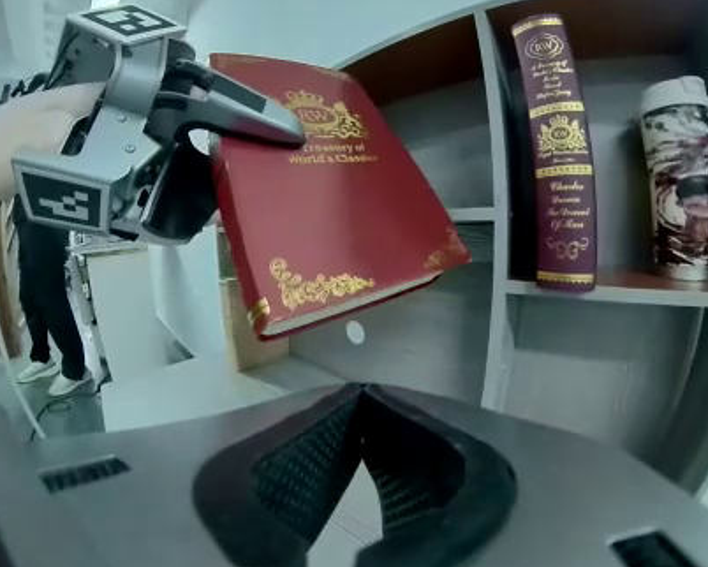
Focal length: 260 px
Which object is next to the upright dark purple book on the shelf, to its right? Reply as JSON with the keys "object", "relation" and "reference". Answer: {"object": "tumbler with a marbled pattern", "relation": "next to", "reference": "upright dark purple book"}
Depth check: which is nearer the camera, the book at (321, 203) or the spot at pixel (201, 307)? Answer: The book at (321, 203)
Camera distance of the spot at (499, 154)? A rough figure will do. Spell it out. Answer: Nineteen centimetres
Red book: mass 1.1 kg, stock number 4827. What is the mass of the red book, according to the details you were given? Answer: The red book has a mass of 1.1 kg.
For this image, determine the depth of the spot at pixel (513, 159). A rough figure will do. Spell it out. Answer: Twenty-two centimetres
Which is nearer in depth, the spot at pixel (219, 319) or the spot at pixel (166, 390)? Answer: The spot at pixel (166, 390)
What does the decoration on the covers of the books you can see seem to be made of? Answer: Gold foil or gold print
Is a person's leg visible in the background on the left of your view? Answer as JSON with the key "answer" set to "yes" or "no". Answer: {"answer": "yes"}
